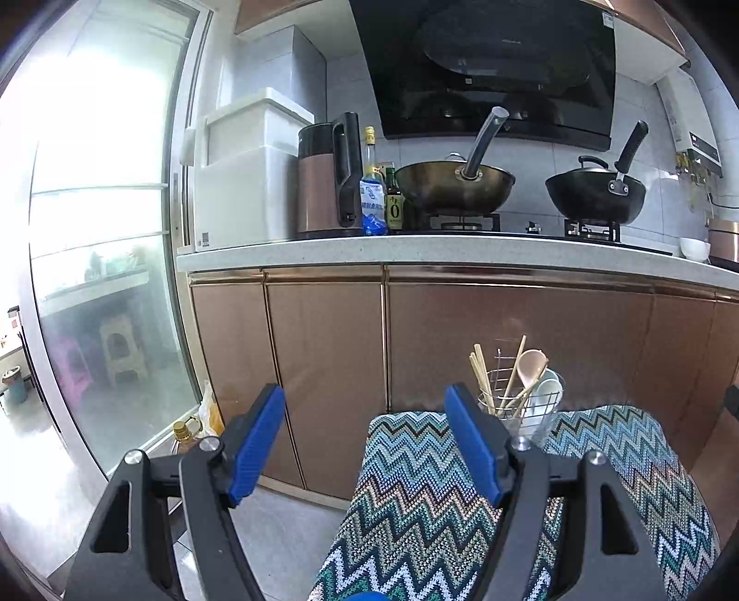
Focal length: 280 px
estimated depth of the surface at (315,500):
74.4 cm
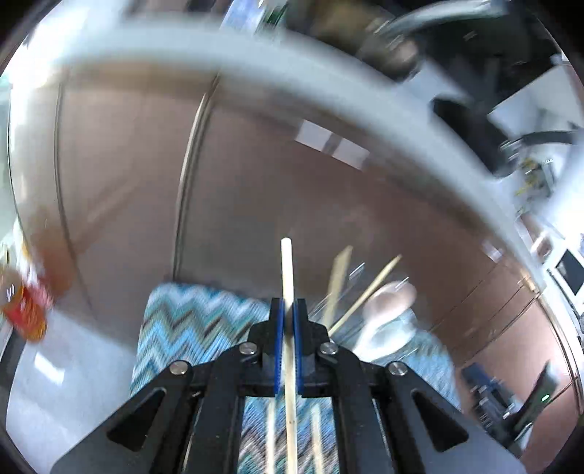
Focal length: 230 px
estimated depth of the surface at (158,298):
27.0 cm
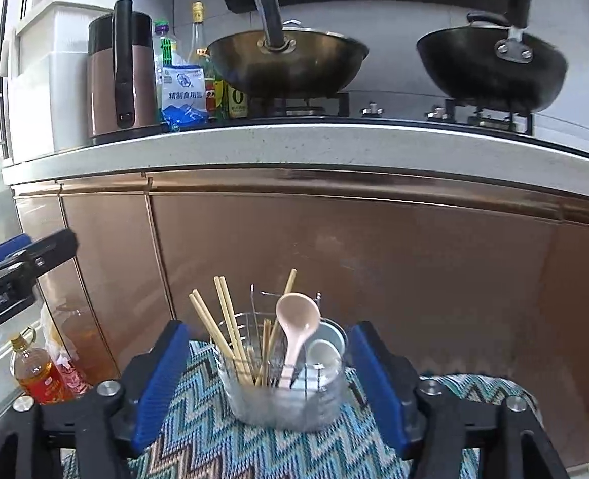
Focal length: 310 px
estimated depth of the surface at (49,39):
37.6 cm
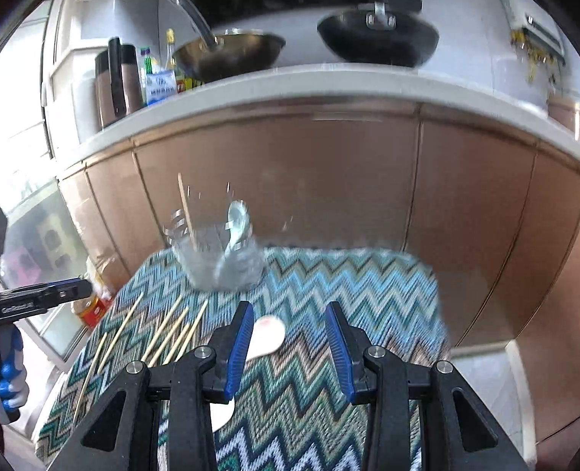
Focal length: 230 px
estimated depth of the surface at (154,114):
35.6 cm
